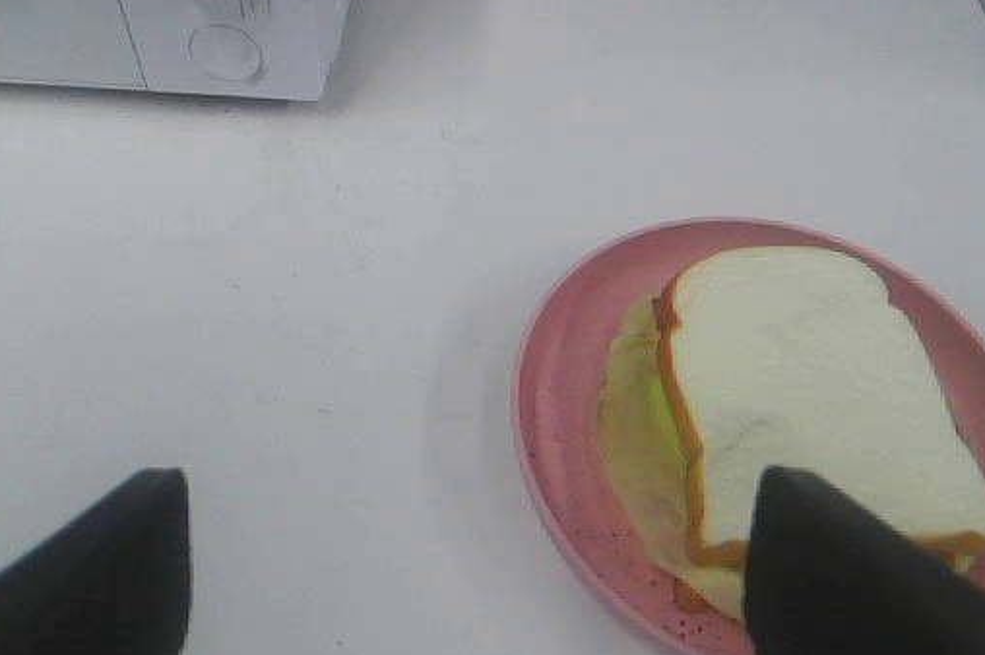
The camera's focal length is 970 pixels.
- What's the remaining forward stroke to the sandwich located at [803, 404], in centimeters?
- ~22.6 centimeters
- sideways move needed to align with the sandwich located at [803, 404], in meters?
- 0.131 meters right
